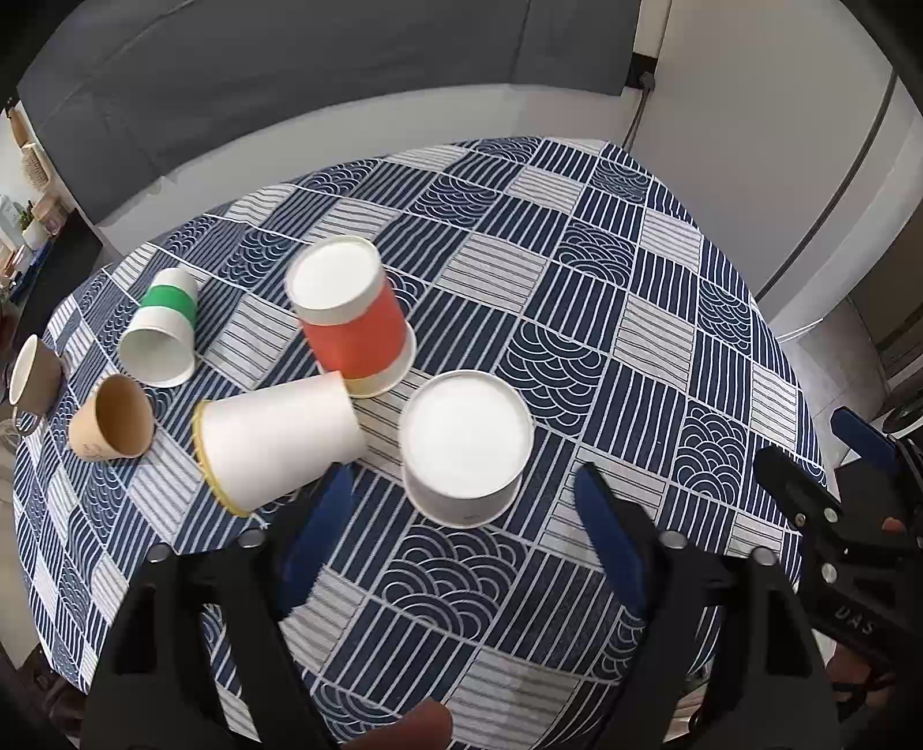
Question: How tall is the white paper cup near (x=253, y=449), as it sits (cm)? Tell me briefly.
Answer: It stands 7.0 centimeters high.

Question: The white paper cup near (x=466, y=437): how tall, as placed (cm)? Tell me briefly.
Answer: I'd say 8.7 centimeters.

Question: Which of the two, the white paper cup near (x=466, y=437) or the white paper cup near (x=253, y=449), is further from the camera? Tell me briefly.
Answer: Probably the white paper cup near (x=253, y=449).

